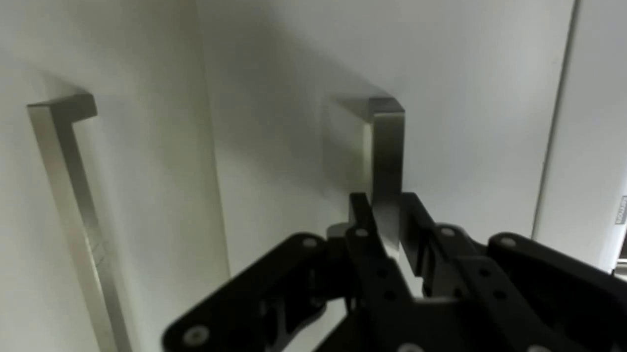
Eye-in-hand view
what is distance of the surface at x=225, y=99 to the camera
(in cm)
18.0 centimetres.
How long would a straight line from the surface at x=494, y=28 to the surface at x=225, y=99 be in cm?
12.7 centimetres.
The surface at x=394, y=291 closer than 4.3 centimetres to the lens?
Nope.
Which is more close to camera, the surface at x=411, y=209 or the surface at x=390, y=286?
The surface at x=390, y=286.
